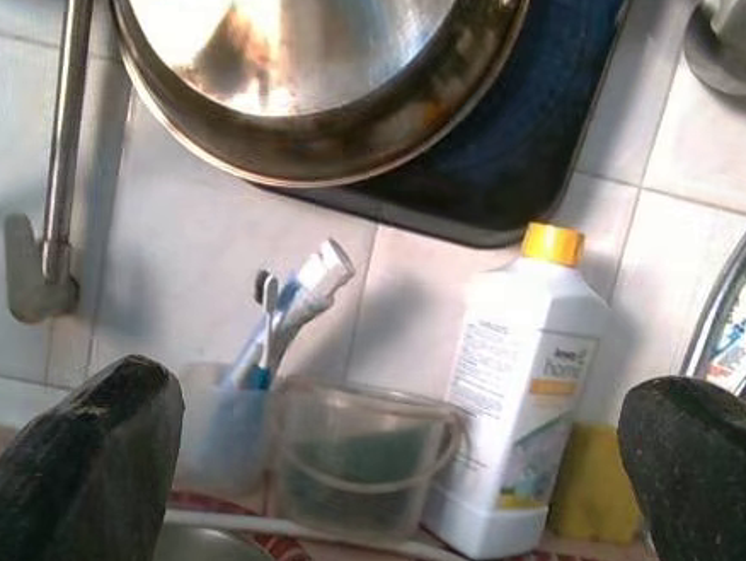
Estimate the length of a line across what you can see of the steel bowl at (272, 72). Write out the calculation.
True span ≈ 24.2 cm
Edge pixels: (128, 72), (496, 72)
Apparent span = 496 - 128 = 368 px
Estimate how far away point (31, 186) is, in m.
0.483
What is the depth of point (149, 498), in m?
0.087
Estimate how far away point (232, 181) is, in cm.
49.5
